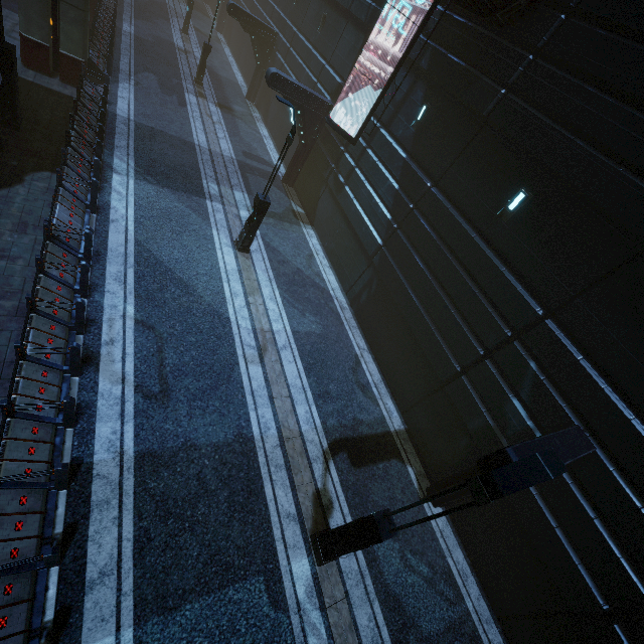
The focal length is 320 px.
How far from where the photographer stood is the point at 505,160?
31.5 feet

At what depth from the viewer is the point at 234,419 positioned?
28.4 feet

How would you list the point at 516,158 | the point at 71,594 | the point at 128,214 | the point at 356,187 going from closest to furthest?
the point at 71,594
the point at 516,158
the point at 128,214
the point at 356,187

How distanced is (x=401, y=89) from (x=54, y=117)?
45.6 feet

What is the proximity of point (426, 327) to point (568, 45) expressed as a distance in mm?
8330

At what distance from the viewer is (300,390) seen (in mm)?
10367

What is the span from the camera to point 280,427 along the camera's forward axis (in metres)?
9.20

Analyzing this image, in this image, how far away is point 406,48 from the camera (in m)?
12.3

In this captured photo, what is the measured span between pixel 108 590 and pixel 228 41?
45.2 m

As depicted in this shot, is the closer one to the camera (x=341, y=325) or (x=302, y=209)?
(x=341, y=325)

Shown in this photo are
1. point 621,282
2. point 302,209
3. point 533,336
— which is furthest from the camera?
point 302,209

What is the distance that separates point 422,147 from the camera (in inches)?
480

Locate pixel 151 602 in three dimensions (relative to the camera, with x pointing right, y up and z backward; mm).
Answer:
(-3039, -4994, -5738)

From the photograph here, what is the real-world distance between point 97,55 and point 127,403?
19.1 m

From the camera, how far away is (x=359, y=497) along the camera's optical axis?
9078mm

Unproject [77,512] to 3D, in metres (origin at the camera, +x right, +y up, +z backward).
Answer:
(-4.53, -3.54, -5.98)

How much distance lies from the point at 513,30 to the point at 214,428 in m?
14.1

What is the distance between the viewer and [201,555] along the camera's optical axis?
6.50 m

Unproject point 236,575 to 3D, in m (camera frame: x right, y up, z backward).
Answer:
(-1.74, -5.18, -6.59)

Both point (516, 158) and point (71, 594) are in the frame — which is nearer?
point (71, 594)

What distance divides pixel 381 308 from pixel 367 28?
536 inches

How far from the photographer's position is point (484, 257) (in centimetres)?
970

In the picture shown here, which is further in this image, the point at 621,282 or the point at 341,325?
the point at 341,325
